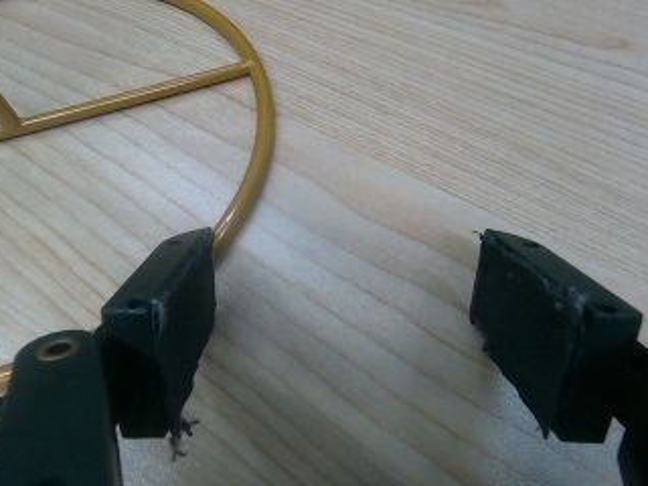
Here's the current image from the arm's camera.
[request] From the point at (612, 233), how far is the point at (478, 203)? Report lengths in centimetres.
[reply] Around 3.5 cm
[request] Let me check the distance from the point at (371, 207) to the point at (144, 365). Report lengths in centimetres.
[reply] Around 7.7 cm
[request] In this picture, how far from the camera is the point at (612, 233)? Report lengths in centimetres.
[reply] Around 12.1 cm
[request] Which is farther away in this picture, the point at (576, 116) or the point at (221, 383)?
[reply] The point at (576, 116)
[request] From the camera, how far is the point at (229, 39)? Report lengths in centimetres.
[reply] Around 15.1 cm
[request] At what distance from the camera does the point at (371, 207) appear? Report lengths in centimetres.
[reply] Around 12.2 cm
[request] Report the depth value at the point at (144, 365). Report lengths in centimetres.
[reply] Around 6.2 cm
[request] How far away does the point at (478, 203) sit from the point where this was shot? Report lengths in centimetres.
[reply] Around 12.4 cm
